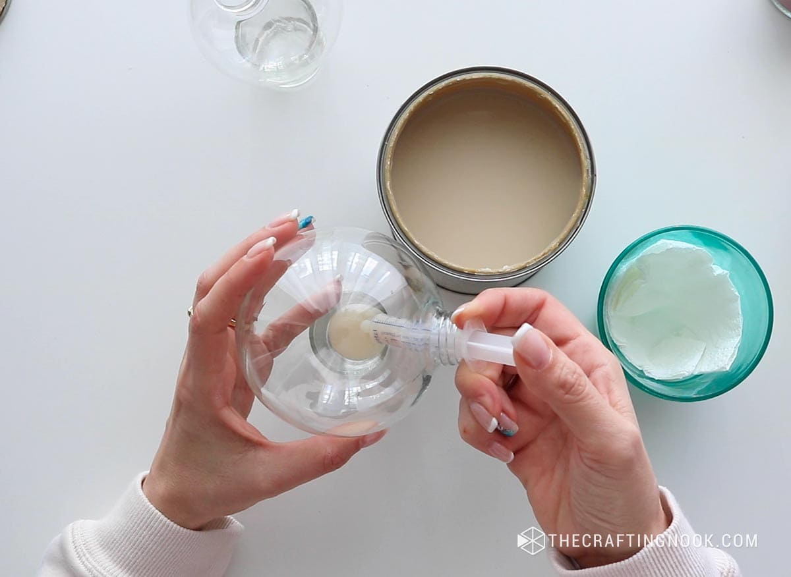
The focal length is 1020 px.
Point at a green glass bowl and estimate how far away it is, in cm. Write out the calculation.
Pixel: (749, 309)
Endpoints: (693, 399), (711, 230)
Apparent size = √((711 - 693)² + (399 - 230)²) = 170 px
True size ≈ 8.7 cm
Distance = focal length × true size / apparent size = 1020 × 8.7 / 170 = 52.2 cm
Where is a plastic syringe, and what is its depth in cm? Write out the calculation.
Pixel: (442, 338)
Endpoints: (360, 325), (511, 351)
Apparent size = √((511 - 360)² + (351 - 325)²) = 153 px
True size ≈ 6.7 cm
Distance = focal length × true size / apparent size = 1020 × 6.7 / 153 = 44.7 cm
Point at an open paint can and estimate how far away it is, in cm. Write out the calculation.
Pixel: (486, 177)
Endpoints: (467, 292), (503, 68)
Apparent size = √((503 - 467)² + (292 - 68)²) = 227 px
True size ≈ 11.4 cm
Distance = focal length × true size / apparent size = 1020 × 11.4 / 227 = 51.2 cm
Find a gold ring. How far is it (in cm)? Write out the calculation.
Pixel: (229, 323)
Endpoints: (186, 311), (236, 325)
Apparent size = √((236 - 186)² + (325 - 311)²) = 52 px
True size ≈ 2.5 cm
Distance = focal length × true size / apparent size = 1020 × 2.5 / 52 = 49.0 cm
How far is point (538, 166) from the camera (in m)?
0.512
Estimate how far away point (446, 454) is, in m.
0.542
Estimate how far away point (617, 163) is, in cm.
55.0
